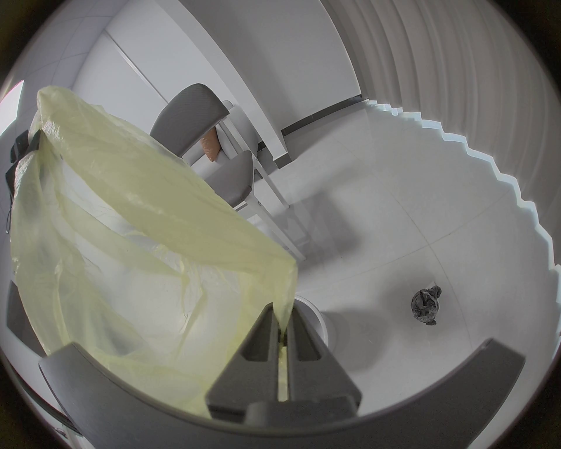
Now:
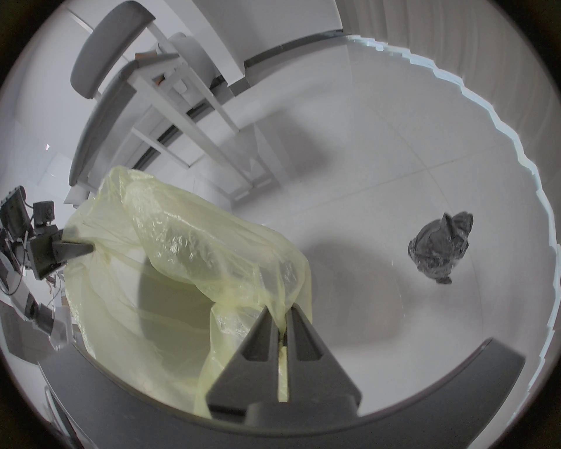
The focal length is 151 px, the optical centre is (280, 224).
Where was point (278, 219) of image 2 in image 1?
[326, 284]
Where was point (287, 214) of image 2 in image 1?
[332, 280]
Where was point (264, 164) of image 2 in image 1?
[313, 241]
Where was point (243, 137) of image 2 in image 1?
[292, 212]
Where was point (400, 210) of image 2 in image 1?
[407, 278]
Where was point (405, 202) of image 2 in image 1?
[410, 272]
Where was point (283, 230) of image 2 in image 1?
[329, 291]
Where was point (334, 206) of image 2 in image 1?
[363, 276]
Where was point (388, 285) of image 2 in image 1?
[397, 327]
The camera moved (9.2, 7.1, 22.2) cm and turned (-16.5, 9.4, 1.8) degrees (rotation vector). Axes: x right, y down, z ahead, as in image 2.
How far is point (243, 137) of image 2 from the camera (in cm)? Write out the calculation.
In image 1: (292, 212)
Lens distortion: too large to triangulate
Estimated depth ≈ 60.3 cm
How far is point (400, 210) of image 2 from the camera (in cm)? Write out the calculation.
In image 1: (407, 278)
Lens distortion: too large to triangulate
Estimated depth ≈ 29.1 cm
